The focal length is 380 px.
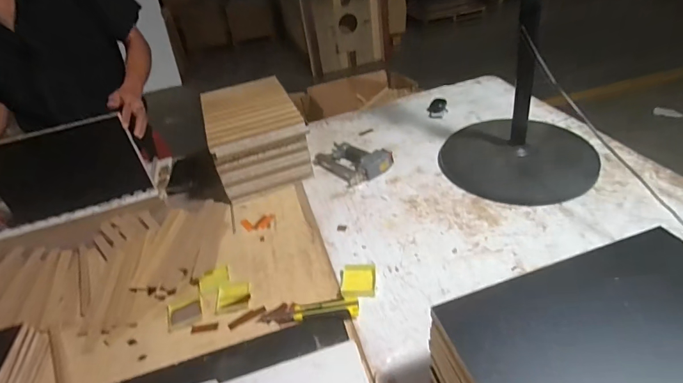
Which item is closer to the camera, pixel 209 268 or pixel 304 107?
pixel 209 268

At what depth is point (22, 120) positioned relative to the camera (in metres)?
1.120

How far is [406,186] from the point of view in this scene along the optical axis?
958mm

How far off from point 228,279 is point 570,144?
2.918 ft

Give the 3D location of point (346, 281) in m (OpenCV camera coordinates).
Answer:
(0.011, 0.176, 0.738)

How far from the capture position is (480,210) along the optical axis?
852mm

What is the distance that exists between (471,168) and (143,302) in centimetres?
80.1

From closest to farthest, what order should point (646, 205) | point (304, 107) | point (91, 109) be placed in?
point (646, 205) → point (91, 109) → point (304, 107)

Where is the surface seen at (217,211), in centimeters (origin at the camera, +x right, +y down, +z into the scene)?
(-31.6, 5.1, 96.5)

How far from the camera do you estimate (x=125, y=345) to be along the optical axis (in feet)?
2.318

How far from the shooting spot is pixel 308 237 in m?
0.875

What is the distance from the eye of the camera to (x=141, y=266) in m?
0.821

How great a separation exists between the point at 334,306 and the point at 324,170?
1.482ft

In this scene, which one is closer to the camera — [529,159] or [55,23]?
[529,159]

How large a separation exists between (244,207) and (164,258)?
0.763 feet

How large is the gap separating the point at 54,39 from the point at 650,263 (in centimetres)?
143.7

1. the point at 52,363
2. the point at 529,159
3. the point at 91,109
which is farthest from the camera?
the point at 91,109

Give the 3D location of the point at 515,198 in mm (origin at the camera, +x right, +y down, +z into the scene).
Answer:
(395, 15, 861)

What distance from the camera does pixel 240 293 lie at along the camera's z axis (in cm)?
76.5

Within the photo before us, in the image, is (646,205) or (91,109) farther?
(91,109)

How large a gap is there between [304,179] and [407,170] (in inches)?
10.96

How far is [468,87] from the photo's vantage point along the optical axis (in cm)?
131.7

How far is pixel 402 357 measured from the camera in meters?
0.615
